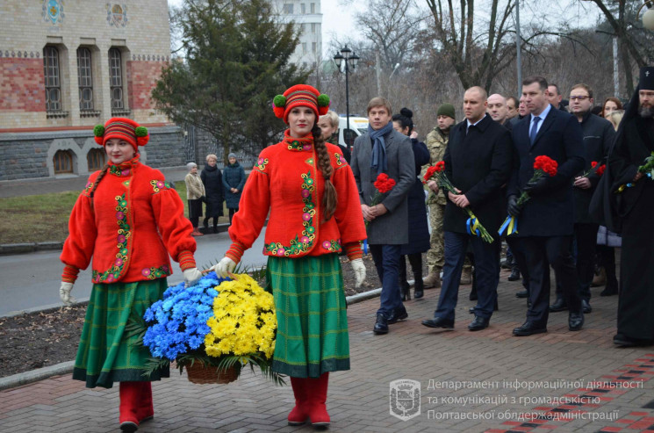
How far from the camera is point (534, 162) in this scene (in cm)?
804

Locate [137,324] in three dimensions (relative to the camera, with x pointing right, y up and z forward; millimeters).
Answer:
(-1216, -692, 5508)

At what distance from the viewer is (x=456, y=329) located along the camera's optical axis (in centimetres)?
838

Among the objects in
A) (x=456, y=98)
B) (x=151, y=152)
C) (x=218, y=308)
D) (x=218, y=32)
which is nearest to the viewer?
(x=218, y=308)

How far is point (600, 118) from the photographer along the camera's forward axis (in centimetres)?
948

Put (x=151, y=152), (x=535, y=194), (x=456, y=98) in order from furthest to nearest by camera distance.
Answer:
(x=456, y=98), (x=151, y=152), (x=535, y=194)

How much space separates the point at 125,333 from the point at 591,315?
5.21m

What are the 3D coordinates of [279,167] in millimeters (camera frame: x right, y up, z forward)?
(-312, 323, 5645)

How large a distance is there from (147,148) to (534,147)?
30980 mm

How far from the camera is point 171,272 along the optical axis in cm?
604

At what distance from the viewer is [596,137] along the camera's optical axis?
9.41 meters

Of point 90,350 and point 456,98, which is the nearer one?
point 90,350

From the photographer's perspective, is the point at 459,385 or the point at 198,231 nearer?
the point at 459,385

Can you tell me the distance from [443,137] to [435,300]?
214cm

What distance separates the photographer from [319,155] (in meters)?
5.67

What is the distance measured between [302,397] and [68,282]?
176cm

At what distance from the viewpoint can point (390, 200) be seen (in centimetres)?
834

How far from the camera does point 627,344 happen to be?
7.34 m

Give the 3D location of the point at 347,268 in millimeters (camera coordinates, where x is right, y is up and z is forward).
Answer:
(302, -774, 12836)

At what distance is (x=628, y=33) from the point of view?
3002 cm

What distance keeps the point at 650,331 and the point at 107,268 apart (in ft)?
14.8

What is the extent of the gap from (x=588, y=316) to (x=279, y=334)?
4503mm
